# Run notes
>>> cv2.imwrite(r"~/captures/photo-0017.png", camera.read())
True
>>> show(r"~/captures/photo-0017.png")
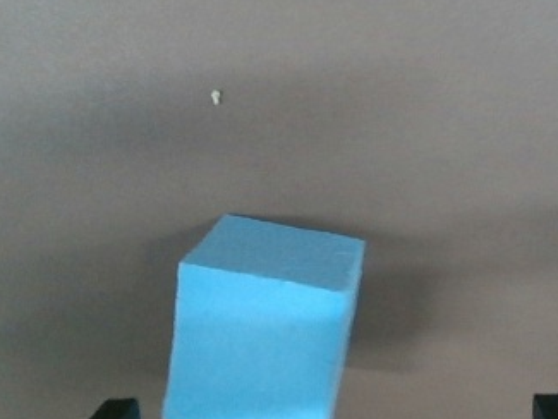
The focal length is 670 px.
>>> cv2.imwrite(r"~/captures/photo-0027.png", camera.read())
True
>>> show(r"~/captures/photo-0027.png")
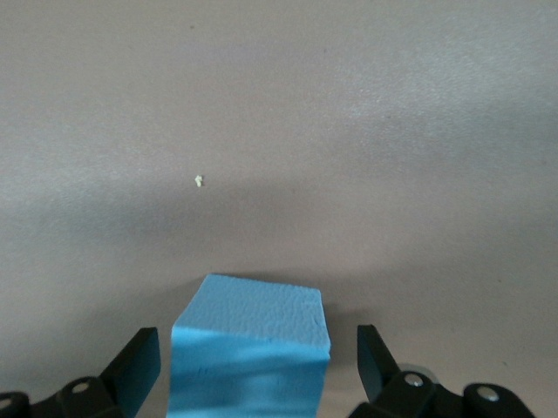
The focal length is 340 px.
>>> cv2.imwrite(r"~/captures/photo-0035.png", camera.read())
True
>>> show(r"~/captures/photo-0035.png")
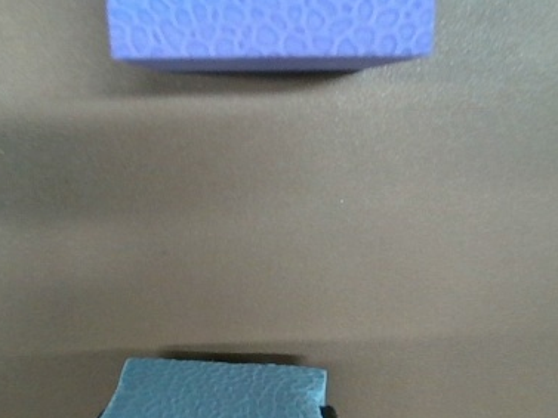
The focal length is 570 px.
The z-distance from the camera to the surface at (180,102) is 15.9cm.
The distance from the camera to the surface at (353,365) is 17.7cm.
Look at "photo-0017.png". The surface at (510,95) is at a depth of 24.5cm.
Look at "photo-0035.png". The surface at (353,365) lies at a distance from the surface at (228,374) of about 4.0cm.
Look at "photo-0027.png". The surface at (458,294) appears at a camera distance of 17.2cm.
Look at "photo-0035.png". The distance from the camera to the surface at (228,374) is 16.2cm.
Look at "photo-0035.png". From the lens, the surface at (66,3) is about 15.2cm away.
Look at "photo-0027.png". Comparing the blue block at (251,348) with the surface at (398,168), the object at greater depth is the surface at (398,168).
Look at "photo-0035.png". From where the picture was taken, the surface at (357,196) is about 16.7cm away.
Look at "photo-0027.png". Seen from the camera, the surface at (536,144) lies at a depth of 16.0cm.
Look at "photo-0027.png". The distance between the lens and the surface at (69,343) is 18.1cm.
